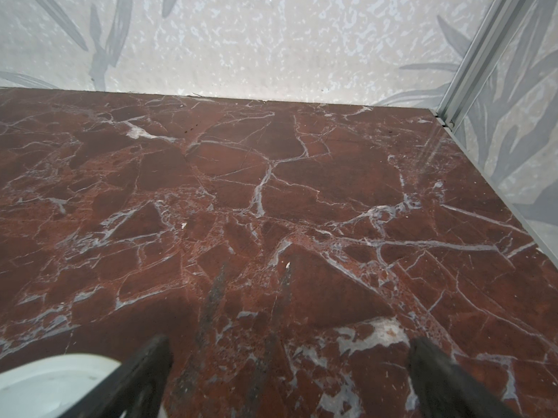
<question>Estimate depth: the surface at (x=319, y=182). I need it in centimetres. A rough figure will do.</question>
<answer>Roughly 27 centimetres.</answer>
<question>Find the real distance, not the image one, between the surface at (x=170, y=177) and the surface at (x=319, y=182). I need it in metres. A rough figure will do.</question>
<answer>0.16 metres</answer>
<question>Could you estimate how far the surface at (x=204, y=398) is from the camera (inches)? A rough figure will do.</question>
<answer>Roughly 6 inches from the viewpoint.</answer>
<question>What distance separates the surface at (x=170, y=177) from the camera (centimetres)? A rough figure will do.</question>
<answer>27 centimetres, roughly.</answer>
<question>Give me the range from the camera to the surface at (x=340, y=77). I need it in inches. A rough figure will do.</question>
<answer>16 inches, roughly.</answer>
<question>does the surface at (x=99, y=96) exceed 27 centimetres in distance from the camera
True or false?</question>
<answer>true</answer>
